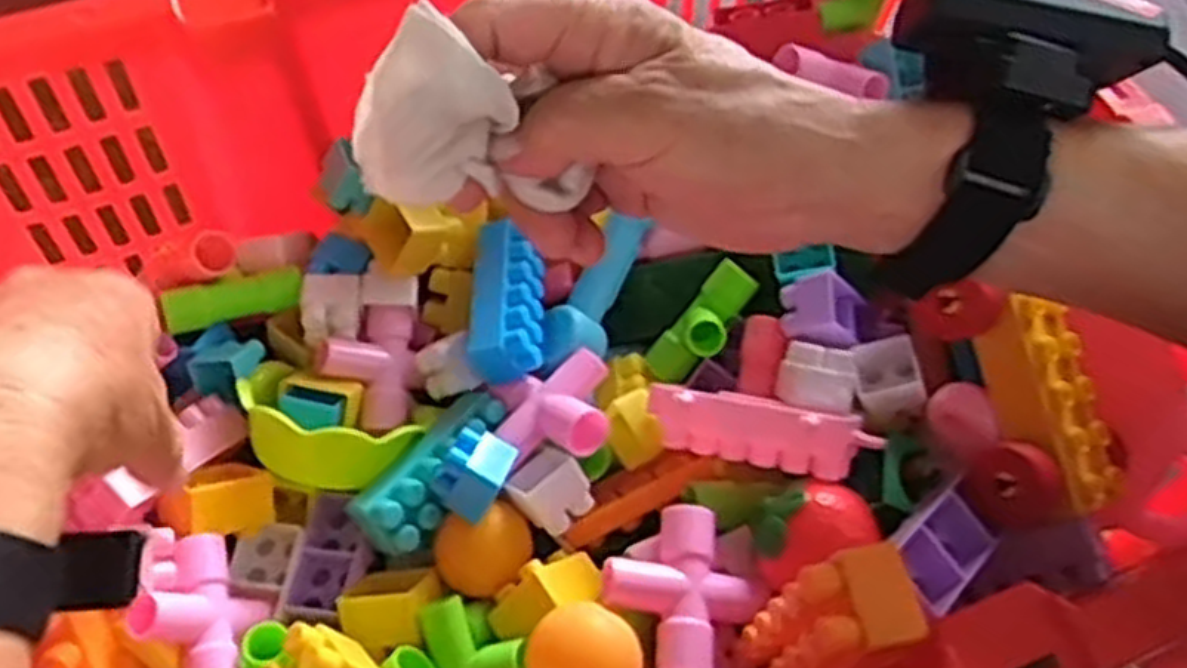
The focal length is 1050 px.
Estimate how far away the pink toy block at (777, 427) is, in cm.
38.2
